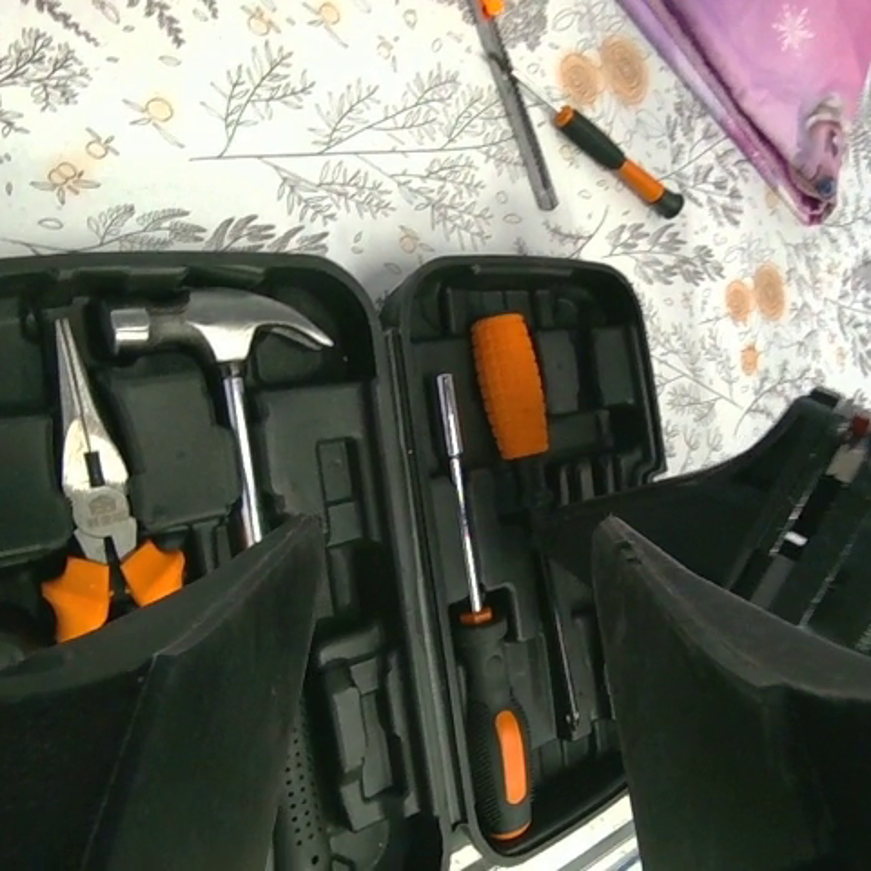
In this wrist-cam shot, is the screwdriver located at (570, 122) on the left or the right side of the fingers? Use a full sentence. Relative to my fingers, the screwdriver located at (570, 122) is on my right.
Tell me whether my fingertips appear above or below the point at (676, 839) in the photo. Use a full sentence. In the photo, the fingertips are above the point at (676, 839).
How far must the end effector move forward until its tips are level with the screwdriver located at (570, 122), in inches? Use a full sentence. Looking down the gripper's axis, the fingertips are behind the screwdriver located at (570, 122) by 10.7 in.
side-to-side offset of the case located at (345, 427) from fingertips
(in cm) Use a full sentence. Compared with the fingertips, the case located at (345, 427) sits off to the side by 4.2 cm left.
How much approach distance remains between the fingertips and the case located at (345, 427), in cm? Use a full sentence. In the gripper's forward direction, the gap from the tips to the case located at (345, 427) measures 8.9 cm.
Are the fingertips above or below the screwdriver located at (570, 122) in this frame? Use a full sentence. In the frame, the fingertips are below the screwdriver located at (570, 122).
